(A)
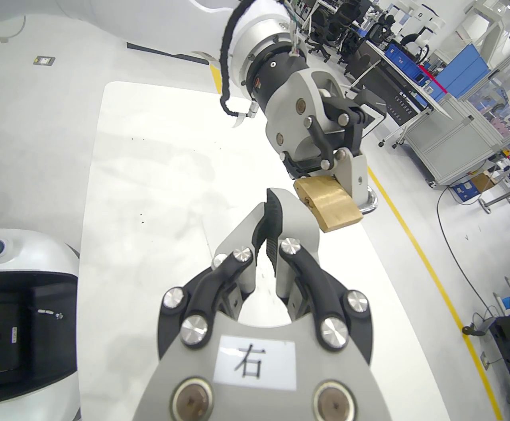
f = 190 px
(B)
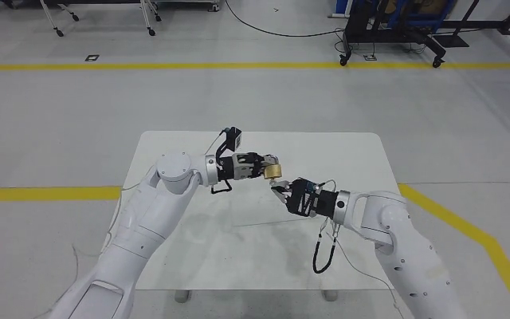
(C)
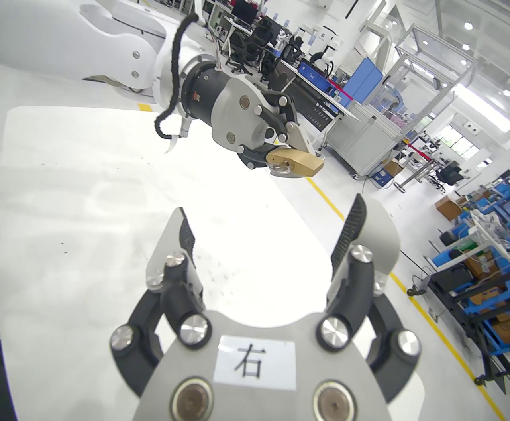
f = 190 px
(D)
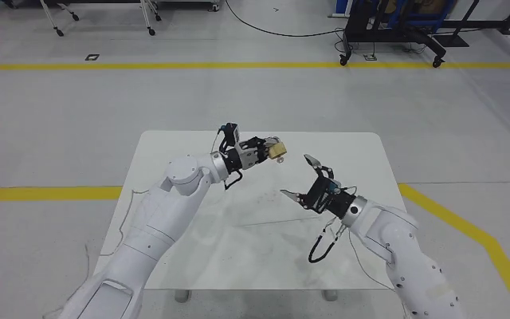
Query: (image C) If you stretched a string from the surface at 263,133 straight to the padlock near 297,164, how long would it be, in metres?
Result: about 0.057m
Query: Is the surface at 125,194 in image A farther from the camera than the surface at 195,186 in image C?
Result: no
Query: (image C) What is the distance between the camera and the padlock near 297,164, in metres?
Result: about 0.173m
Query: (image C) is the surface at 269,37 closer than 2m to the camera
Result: no
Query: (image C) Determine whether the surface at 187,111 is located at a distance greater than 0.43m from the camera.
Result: no
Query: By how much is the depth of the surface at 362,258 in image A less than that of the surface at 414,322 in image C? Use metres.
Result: 1.160m
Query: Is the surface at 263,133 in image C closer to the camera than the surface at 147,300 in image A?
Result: yes
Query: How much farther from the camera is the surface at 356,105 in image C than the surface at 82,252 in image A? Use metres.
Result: 2.772m
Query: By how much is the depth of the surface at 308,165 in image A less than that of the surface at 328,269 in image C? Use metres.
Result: 0.311m
